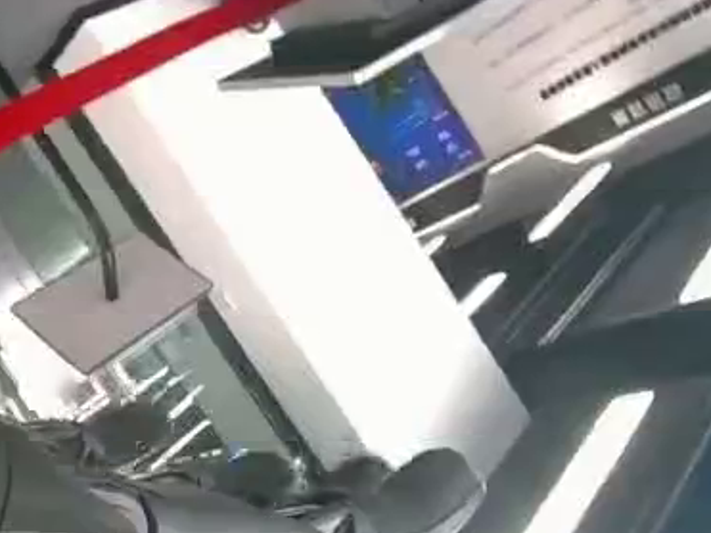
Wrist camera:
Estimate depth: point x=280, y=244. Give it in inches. I'd estimate 141.3 inches.
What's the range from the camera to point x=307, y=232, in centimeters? Depth: 371.0 centimeters.
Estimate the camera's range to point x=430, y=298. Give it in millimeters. That's 4101 millimeters.
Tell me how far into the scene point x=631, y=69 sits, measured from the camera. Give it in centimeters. I'd say 755.4 centimeters.
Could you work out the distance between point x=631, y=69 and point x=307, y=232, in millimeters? My estimate is 4920 millimeters.
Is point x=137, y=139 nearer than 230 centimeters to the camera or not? No
